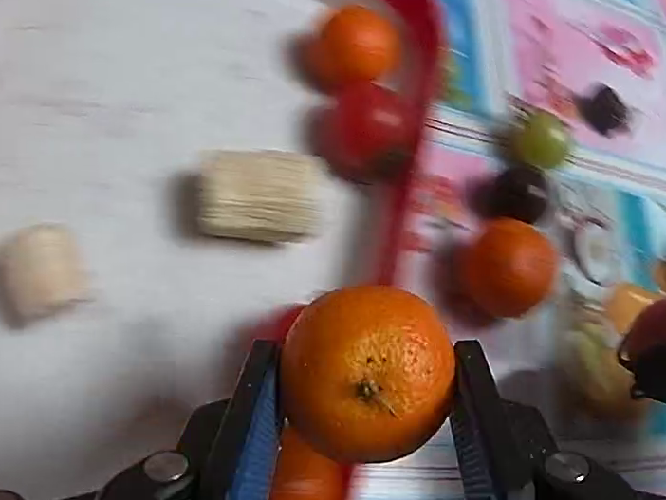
[request] From where the camera stands, is the green grape at (544,142) or the red-rimmed white tray at (106,23) closer?
[A] the green grape
[B] the red-rimmed white tray
[reply] [B]
[request] What's the camera depth reading for the tomato at (370,125)?
[A] 8.0 in
[B] 1.8 in
[C] 4.9 in
[D] 3.0 in
[reply] [A]
[request] I need the width of the tomato at (370,125).
[A] 1.3 in
[B] 2.1 in
[C] 0.5 in
[D] 0.8 in
[reply] [A]
